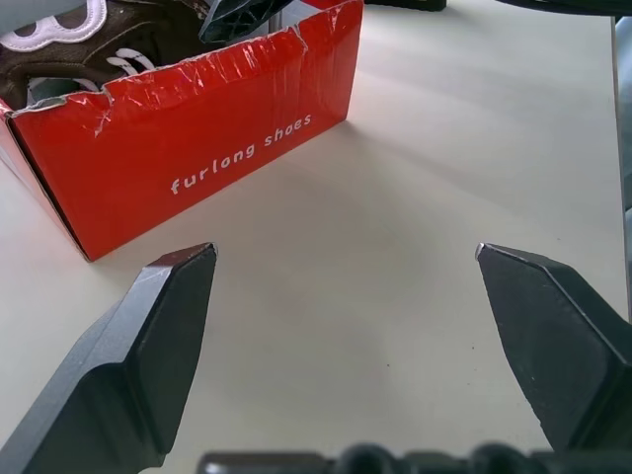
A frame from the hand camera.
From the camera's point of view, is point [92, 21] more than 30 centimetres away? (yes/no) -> no
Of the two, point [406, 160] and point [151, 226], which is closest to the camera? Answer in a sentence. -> Point [151, 226] sits closer.
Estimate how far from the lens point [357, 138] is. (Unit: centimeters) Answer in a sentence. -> It's 25.8 centimetres away.
